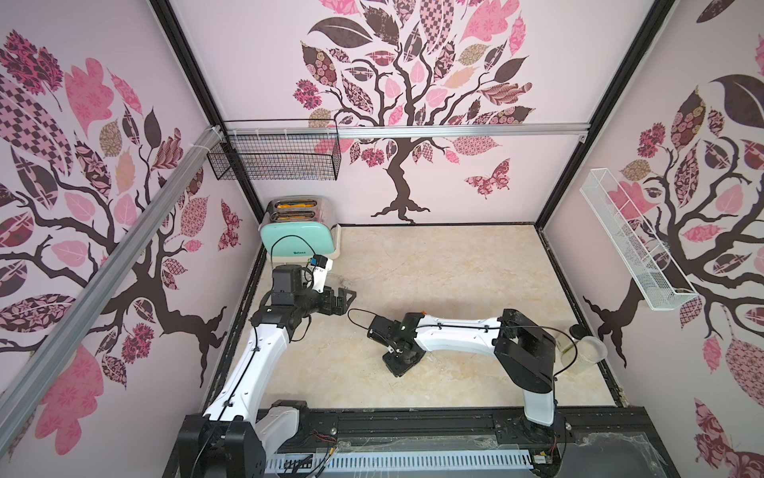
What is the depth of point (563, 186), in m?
1.094
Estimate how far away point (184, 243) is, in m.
0.790
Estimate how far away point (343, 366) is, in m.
0.868
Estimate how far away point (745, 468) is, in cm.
56.4
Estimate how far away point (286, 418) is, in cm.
60.4
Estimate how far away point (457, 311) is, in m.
0.981
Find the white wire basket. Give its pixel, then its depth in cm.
(659, 276), 67.3 cm
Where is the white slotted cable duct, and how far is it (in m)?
(518, 460), 0.713 m
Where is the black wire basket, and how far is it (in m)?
(310, 147), 0.950 m
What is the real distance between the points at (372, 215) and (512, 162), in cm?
58.1
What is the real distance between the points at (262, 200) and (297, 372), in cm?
69.7
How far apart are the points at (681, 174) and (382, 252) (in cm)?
87.5
